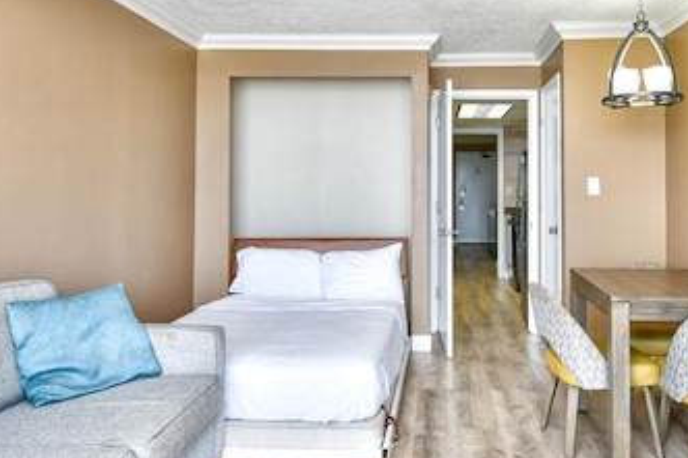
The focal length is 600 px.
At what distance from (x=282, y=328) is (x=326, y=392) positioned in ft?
2.36

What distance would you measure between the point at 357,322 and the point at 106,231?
152 cm

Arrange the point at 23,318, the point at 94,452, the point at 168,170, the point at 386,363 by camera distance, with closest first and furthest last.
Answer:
the point at 94,452 < the point at 23,318 < the point at 386,363 < the point at 168,170

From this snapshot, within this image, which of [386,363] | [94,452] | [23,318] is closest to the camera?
[94,452]

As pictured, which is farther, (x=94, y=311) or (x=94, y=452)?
(x=94, y=311)

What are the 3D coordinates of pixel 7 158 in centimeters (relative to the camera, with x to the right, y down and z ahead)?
(-146, -33, 282)

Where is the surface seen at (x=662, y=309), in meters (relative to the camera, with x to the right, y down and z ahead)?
(1.39, 0.35, 2.50)

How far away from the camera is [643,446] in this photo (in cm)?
292

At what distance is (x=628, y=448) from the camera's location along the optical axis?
2.57 meters

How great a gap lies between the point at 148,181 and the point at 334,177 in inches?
65.4

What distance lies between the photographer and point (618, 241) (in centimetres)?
429

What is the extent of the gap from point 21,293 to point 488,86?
3.95 meters

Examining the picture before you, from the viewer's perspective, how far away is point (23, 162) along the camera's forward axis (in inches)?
115

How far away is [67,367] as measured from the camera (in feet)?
8.08

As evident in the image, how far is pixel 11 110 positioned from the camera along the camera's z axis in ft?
9.26

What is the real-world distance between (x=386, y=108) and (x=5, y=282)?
332cm

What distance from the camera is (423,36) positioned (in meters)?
4.46

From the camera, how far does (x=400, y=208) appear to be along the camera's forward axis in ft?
17.0

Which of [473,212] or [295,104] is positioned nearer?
[295,104]

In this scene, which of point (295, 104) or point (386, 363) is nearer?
point (386, 363)

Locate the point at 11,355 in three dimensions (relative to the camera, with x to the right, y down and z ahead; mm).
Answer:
(-1191, 442, 2420)

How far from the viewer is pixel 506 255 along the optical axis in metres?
8.71

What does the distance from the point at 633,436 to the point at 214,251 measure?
3.24 metres
